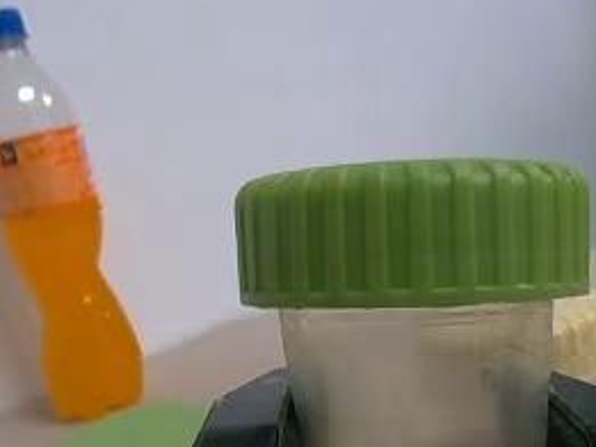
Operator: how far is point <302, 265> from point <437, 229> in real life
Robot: approx 12 mm
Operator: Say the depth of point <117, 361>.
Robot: 555 mm from the camera.
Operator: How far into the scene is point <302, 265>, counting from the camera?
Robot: 76 mm from the camera.
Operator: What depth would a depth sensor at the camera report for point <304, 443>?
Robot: The camera is 84 mm from point <304, 443>.
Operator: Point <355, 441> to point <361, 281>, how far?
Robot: Looks like 16 mm.
